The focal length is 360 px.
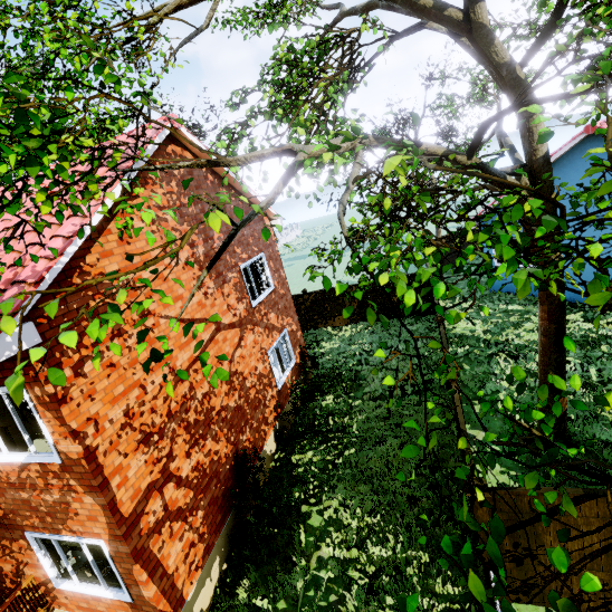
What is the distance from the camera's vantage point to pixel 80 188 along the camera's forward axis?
646cm

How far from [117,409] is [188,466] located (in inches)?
89.1

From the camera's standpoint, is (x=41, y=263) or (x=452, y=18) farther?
(x=452, y=18)

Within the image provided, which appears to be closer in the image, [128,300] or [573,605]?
[573,605]

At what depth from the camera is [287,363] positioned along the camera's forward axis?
13.3 m

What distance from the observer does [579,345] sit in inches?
510

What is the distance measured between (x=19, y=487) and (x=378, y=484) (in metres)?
7.62

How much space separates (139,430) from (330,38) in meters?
7.64

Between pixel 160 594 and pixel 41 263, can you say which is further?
pixel 160 594

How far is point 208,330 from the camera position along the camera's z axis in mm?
8858

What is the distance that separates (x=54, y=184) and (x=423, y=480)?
30.9 feet

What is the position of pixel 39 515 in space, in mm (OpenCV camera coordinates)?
(-4765, 3727, 6336)

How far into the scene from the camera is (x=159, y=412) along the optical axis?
6944 mm

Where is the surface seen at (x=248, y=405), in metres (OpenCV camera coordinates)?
(-1.65, 2.80, 10.15)

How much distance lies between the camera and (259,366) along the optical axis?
11.1 m

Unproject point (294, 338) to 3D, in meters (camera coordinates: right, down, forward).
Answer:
(-0.50, 1.28, 14.19)

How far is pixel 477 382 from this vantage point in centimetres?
1218

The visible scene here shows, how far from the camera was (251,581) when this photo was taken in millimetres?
7792

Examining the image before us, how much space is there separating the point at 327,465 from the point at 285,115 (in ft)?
28.8

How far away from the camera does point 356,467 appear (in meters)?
10.1

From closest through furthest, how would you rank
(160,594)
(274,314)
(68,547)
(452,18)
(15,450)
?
(452,18)
(160,594)
(15,450)
(68,547)
(274,314)

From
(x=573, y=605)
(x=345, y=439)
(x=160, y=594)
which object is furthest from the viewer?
(x=345, y=439)

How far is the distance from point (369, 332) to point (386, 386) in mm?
5104
